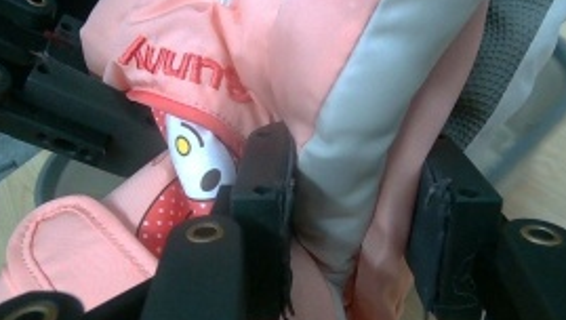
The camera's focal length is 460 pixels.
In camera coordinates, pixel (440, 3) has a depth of 7 cm.
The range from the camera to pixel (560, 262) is 6 cm.
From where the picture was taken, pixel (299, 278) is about 9 cm away.
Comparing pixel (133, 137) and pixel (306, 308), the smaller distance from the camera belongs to pixel (306, 308).
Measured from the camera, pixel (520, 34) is 10 cm away.
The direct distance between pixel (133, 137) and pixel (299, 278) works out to 6 cm.
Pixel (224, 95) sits 10 cm from the camera.
